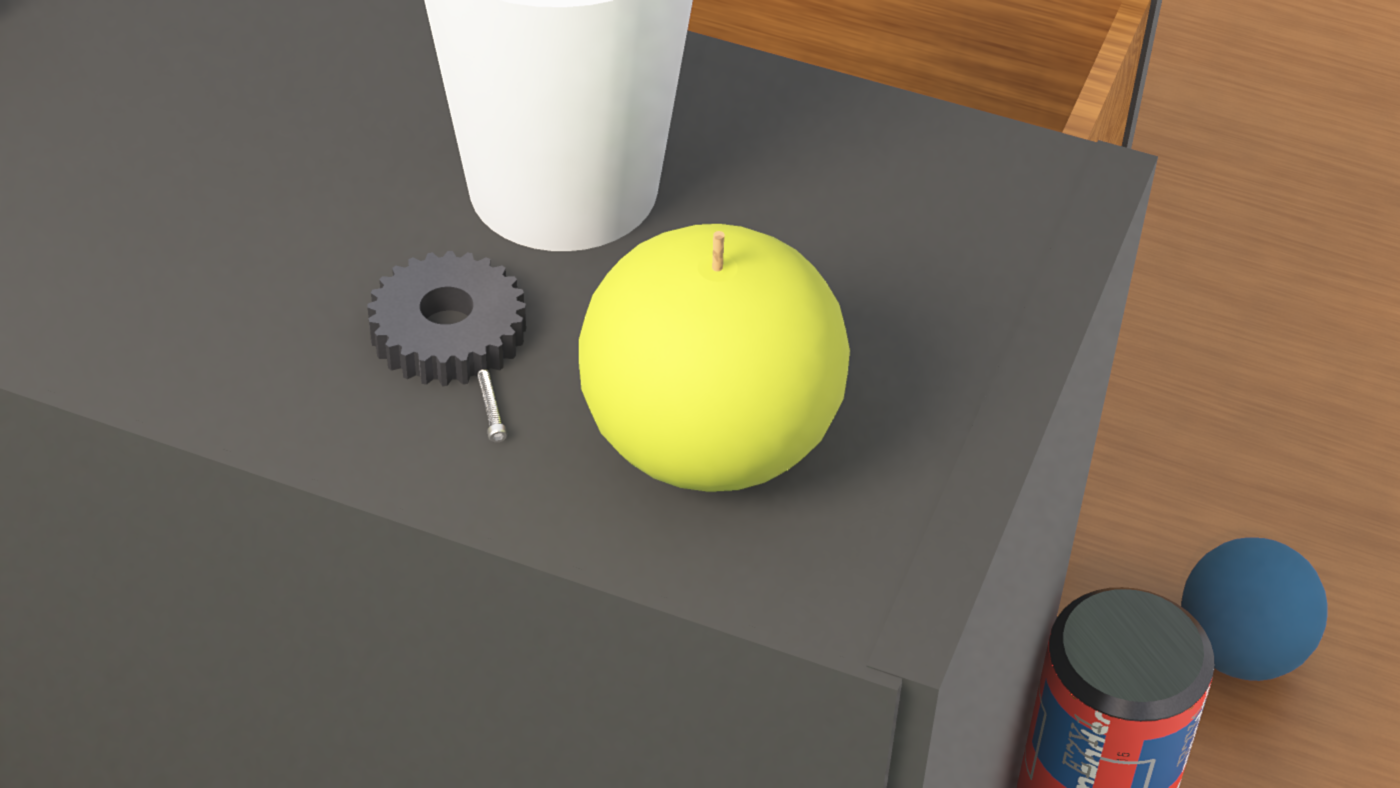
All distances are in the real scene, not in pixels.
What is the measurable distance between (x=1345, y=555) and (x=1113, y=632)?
0.775 feet

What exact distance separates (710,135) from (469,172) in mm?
74

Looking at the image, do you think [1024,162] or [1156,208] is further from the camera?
[1156,208]

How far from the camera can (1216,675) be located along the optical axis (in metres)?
0.921

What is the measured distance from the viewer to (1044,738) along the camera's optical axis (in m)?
0.784

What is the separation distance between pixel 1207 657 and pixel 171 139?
36.1 centimetres

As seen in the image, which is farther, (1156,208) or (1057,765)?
(1156,208)

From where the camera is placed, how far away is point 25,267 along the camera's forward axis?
0.615m

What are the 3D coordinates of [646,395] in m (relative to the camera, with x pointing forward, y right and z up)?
(0.532, -0.012, 0.000)

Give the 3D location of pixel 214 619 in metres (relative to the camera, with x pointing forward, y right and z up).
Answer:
(0.623, -0.127, -0.059)

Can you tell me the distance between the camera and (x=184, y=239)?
623 mm

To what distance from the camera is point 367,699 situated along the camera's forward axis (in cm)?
62.2

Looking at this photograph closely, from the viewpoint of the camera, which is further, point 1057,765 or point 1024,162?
point 1057,765

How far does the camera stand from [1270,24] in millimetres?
1198

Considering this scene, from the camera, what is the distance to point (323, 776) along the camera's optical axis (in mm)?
659

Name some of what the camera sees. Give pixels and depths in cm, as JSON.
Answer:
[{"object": "ball", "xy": [1257, 607], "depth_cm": 88.2}]

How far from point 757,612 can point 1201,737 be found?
0.406 meters

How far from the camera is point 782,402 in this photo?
533 mm
